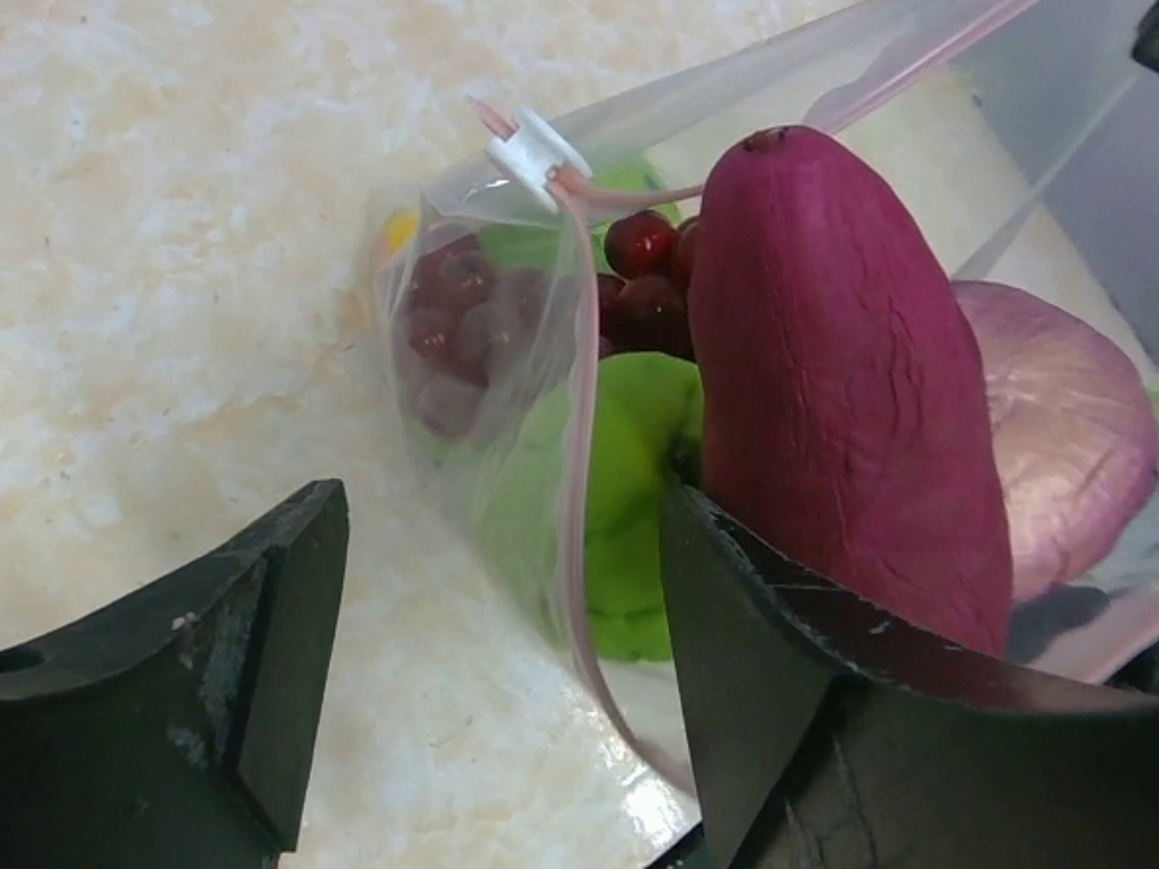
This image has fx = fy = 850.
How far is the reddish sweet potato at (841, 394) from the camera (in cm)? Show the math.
Actual size ≈ 3.9 cm
Edge pixels: (707, 406), (983, 383)
Apparent size = √((983 - 707)² + (406 - 383)²) = 277 px
Depth = focal length × actual size / apparent size = 850 × 3.9 / 277 = 12.0 cm
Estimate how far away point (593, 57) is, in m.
0.468
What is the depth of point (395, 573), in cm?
36.4
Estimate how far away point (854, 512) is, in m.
0.122
